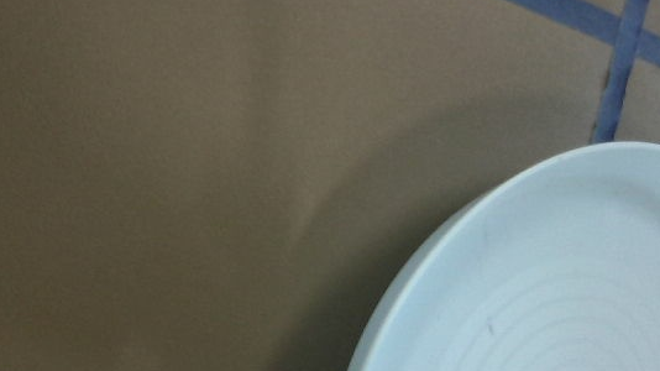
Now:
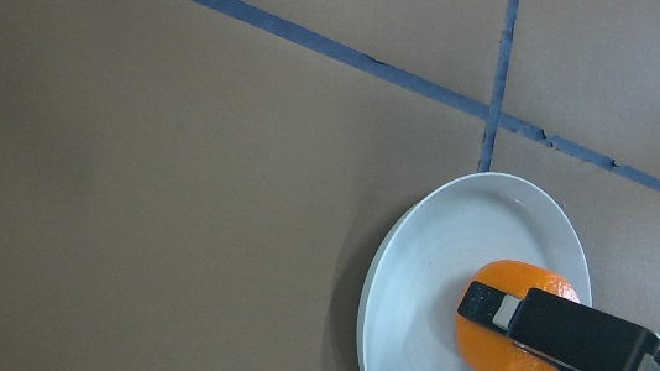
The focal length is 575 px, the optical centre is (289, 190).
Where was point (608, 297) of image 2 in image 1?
out of view
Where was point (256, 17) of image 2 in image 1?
out of view
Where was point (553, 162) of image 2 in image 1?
out of view
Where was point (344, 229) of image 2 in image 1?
[309, 263]
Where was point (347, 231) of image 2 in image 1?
[317, 268]
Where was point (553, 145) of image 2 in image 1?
out of view
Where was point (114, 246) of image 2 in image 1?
out of view
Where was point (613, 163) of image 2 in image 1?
out of view
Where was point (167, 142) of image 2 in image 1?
out of view
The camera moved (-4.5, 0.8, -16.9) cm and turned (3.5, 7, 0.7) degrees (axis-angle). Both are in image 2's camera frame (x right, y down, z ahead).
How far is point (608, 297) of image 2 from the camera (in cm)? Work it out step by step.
Match in image 1: out of view, so can't triangulate
Depth ~ 43.4 cm
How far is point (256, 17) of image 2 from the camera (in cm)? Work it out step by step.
Match in image 1: out of view, so can't triangulate
Depth ~ 30.1 cm
